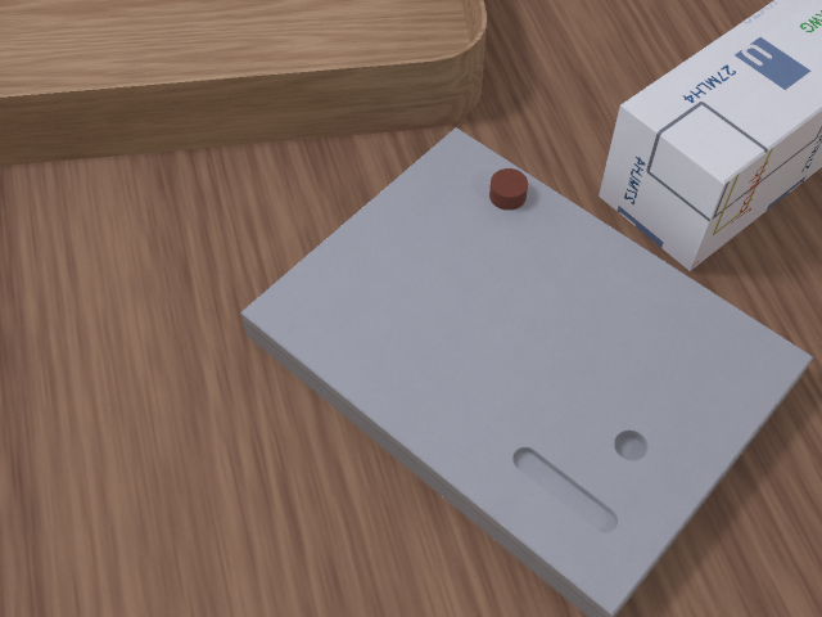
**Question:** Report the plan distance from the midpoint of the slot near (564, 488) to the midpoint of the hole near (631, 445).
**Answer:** approx. 25mm

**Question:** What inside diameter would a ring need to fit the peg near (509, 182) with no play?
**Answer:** approx. 13mm

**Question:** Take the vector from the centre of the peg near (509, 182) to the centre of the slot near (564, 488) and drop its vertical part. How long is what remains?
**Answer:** approx. 110mm

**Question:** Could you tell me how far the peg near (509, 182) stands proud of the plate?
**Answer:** approx. 7mm

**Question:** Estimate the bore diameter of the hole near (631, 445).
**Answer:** approx. 10mm

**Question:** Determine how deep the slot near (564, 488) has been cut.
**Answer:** approx. 3mm

